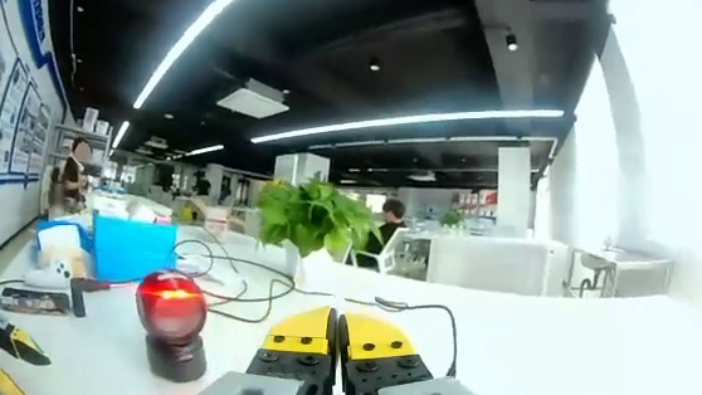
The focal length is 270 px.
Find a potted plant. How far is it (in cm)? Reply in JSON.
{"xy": [310, 216], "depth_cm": 70.7}
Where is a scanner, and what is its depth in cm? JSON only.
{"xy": [171, 320], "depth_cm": 21.8}
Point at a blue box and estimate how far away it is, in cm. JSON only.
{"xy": [133, 245], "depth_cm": 43.8}
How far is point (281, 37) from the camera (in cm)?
260.2
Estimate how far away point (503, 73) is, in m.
2.53
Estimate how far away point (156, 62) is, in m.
2.85
